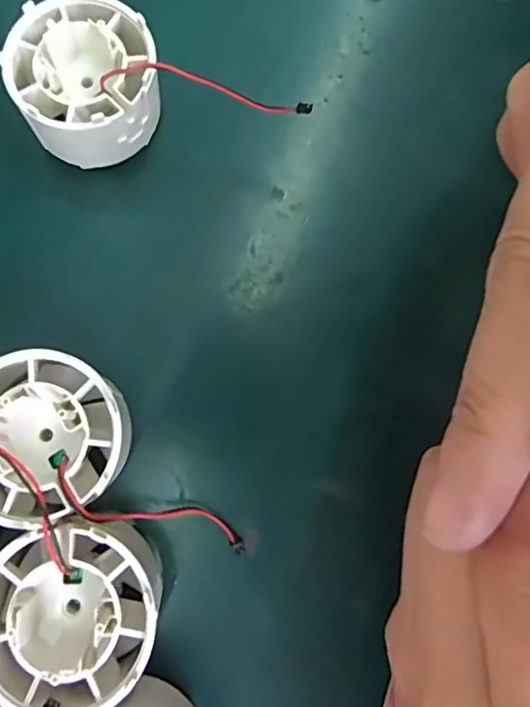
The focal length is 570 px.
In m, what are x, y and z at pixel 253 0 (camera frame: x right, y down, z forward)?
(-0.007, -0.155, 0.236)

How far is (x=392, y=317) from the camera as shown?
0.228 m

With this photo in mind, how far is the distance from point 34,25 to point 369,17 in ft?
0.449

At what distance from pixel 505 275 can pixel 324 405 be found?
130mm

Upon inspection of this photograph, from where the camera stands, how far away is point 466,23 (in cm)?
24.0

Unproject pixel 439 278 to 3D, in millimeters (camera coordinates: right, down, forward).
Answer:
(65, -32, 227)

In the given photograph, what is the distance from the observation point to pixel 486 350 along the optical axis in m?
0.097

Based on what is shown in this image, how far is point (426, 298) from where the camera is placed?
8.94 inches

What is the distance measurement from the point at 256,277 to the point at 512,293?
0.139 m

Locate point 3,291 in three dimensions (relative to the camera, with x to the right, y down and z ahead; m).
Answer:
(-0.102, -0.026, 0.209)

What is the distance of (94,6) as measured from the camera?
188 millimetres

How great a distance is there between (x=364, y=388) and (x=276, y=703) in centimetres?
11.2

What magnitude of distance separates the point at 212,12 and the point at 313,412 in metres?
0.175

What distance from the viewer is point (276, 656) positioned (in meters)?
0.207

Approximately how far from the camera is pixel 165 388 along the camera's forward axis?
209 millimetres

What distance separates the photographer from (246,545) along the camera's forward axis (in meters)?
0.207

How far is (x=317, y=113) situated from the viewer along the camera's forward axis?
0.228m
